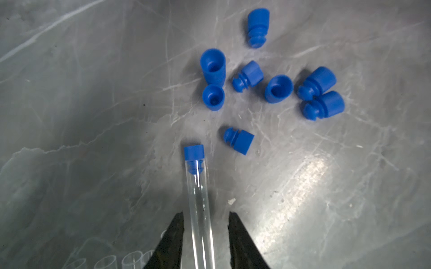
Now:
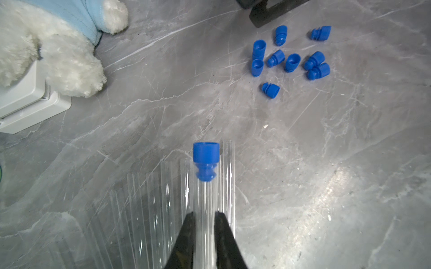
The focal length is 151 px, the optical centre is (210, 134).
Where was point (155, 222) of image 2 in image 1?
out of view
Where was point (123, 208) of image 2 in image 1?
out of view
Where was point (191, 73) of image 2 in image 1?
[105, 99]
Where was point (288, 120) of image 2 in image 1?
[269, 191]
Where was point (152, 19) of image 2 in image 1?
out of view
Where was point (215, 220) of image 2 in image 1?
on the gripper
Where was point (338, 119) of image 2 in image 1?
[349, 191]
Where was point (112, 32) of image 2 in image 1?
out of view
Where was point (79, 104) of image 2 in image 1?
out of view
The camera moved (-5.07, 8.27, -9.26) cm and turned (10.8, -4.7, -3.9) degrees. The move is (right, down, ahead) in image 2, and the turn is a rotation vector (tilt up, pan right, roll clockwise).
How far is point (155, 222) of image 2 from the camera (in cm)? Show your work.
Match in image 1: out of view, so can't triangulate
Depth by eye: about 19.9 cm
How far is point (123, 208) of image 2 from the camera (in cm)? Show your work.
Match in image 1: out of view, so can't triangulate
Depth by eye: about 21.1 cm
